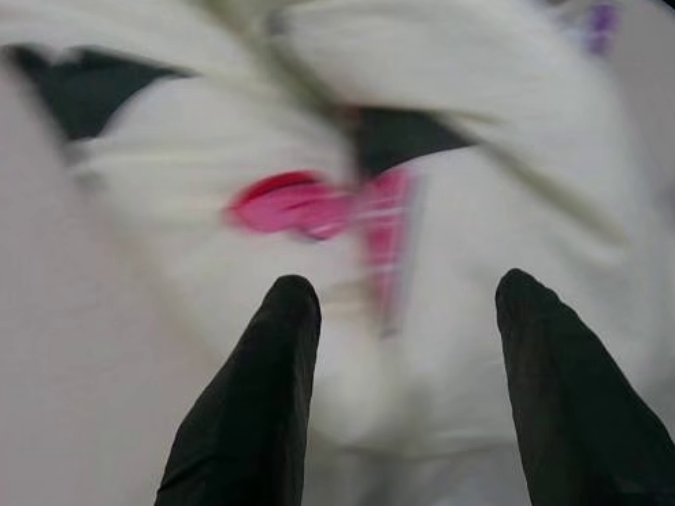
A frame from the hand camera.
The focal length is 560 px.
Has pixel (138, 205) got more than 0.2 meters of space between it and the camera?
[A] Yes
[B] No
A
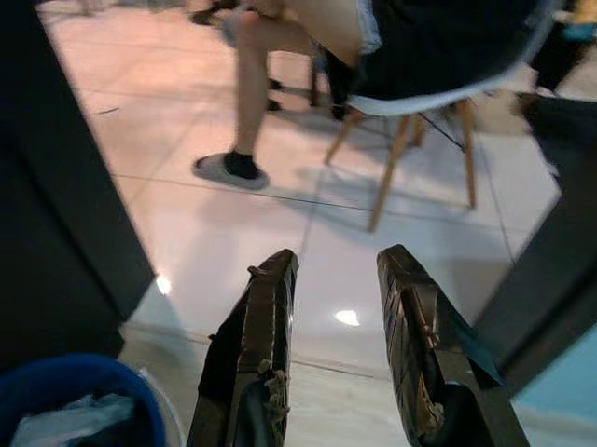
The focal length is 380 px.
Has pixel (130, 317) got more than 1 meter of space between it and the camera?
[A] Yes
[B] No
B
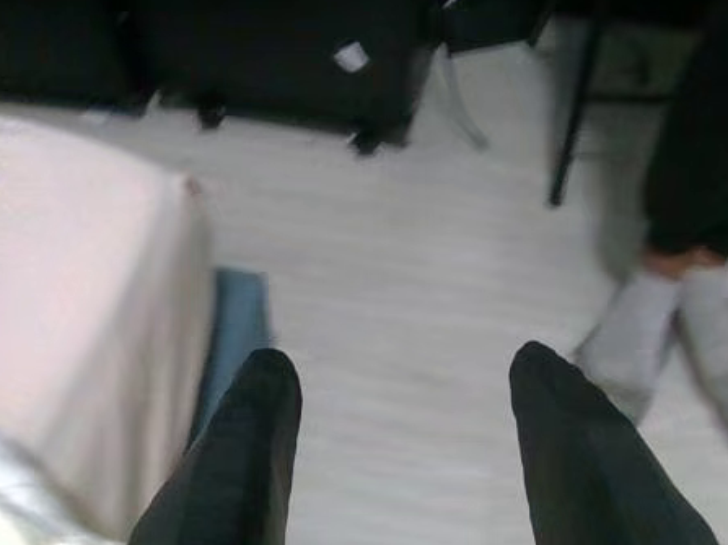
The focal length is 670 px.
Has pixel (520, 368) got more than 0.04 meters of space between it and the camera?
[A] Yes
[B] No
A
